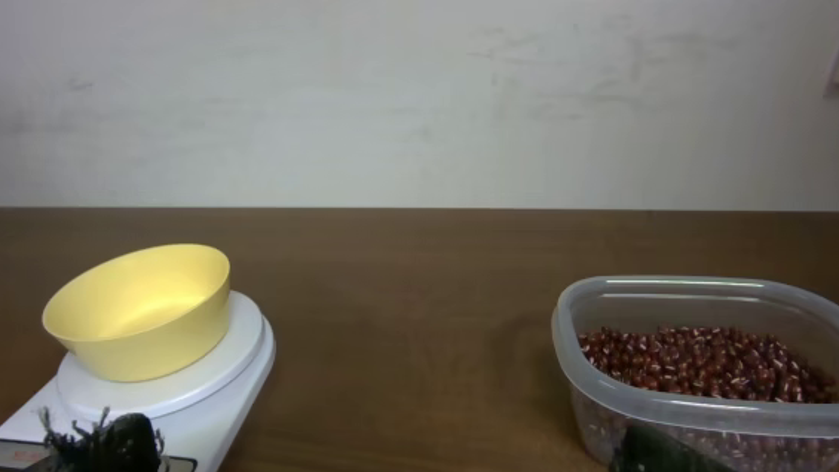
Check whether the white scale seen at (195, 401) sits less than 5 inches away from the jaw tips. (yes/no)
No.

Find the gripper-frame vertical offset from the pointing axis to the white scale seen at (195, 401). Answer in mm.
The gripper's vertical error to the white scale seen at (195, 401), expressed in its own frame, is 134 millimetres down.

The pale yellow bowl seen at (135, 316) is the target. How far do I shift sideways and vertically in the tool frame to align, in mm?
Move the gripper 198 millimetres left and 118 millimetres down.

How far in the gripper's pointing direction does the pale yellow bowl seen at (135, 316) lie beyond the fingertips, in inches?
Around 9.7 inches forward.

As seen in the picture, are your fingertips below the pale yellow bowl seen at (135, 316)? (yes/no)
Yes.

